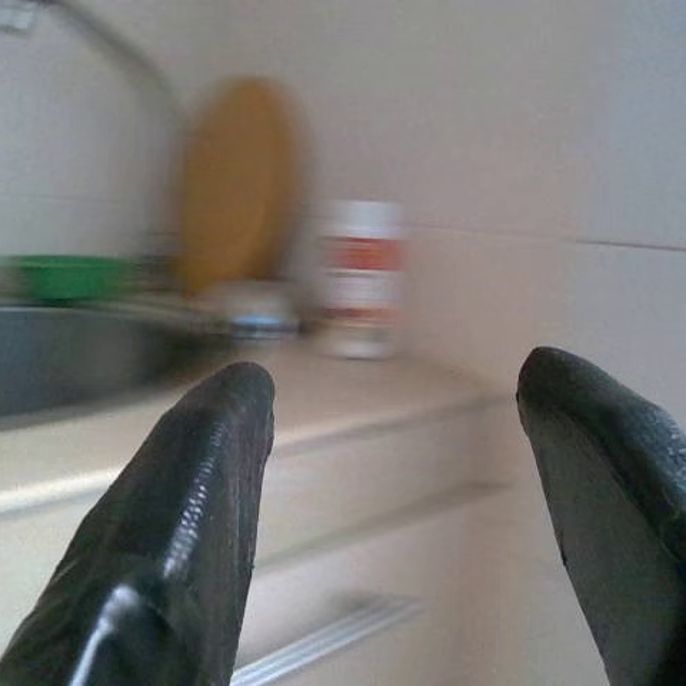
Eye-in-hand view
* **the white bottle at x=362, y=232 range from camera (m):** 0.493
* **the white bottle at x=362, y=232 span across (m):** 0.069
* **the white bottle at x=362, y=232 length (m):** 0.134
